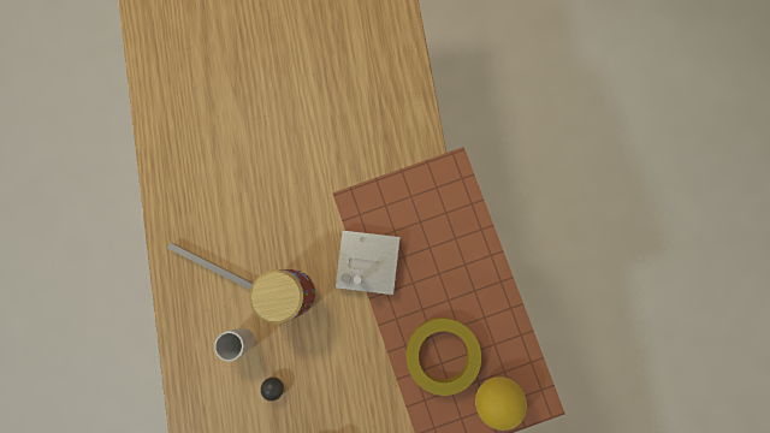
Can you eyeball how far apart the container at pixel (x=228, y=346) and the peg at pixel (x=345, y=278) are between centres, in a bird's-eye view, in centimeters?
19.0 cm
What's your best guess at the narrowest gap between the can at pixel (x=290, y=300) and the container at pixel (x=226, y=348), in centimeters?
4.7 cm
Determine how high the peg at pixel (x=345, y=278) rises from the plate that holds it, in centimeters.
0.9 cm
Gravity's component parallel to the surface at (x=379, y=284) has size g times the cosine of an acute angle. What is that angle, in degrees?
90 deg
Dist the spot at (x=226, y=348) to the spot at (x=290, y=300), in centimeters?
15.8 cm
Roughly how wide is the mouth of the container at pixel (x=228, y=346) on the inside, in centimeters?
3.7 cm
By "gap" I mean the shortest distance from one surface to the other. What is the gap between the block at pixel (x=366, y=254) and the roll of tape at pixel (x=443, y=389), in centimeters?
6.3 cm
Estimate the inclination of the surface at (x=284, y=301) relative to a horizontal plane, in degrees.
0 deg
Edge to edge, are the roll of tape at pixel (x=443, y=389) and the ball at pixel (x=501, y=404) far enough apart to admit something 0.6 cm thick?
Yep
